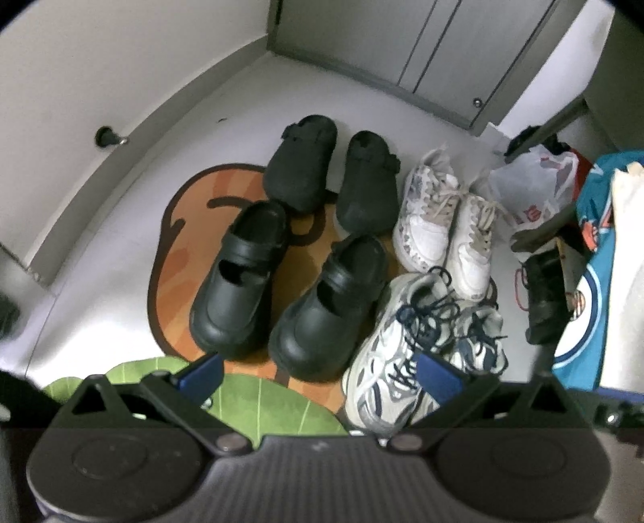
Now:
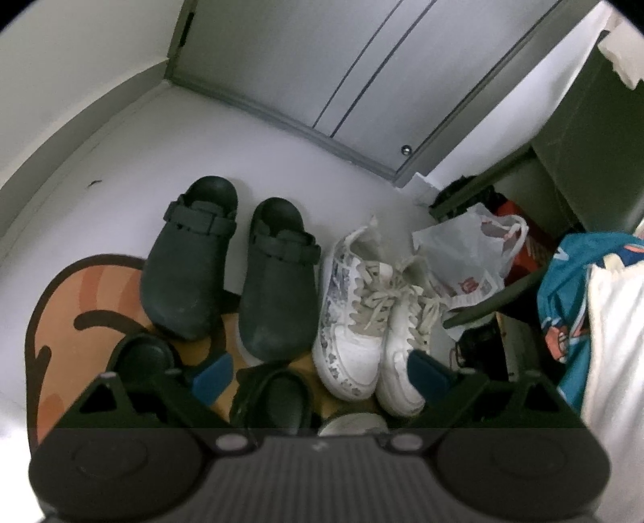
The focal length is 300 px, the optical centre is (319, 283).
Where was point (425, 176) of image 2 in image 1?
[497, 126]
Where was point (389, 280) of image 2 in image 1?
[455, 187]
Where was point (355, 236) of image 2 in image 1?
[428, 156]
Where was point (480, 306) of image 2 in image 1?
[541, 229]
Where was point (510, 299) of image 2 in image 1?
[565, 220]
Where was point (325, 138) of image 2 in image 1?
[408, 94]
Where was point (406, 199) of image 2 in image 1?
[483, 147]
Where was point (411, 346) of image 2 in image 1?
[472, 239]
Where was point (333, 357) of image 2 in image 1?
[407, 237]
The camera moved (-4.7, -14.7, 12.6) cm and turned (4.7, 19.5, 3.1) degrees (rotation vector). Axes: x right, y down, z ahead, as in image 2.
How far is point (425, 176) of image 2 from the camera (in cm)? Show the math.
Same point in image 1: (497, 126)
Lens distortion: too large to triangulate
Depth by eye ≈ 77.7 cm
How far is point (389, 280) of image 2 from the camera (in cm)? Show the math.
Same point in image 1: (455, 187)
Lens distortion: too large to triangulate
Depth by eye ≈ 46.3 cm
